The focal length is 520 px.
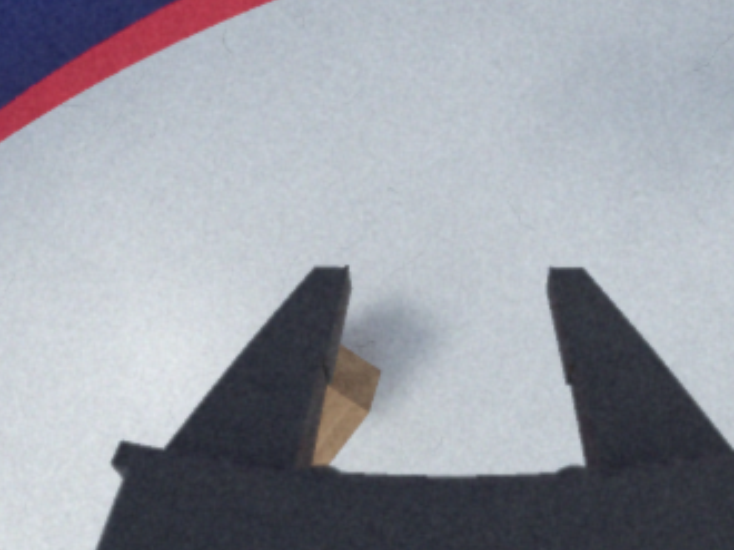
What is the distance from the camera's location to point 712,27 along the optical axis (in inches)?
6.18

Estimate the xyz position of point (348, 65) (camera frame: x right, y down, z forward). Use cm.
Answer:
(-0.9, -7.8, 18.4)

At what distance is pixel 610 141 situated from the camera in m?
0.17

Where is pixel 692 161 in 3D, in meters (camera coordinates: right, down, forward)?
(0.128, -0.043, 0.171)

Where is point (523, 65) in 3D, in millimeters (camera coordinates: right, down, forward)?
(57, -77, 174)

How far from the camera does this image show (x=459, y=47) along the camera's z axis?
176mm

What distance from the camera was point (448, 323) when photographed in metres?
0.20

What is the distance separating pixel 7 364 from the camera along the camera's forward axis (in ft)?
0.80

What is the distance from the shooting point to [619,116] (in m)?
0.17

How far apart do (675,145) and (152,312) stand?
23.1cm

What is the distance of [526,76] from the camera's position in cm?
17.5

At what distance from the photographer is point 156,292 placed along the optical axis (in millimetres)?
217

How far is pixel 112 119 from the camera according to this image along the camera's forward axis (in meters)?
0.20
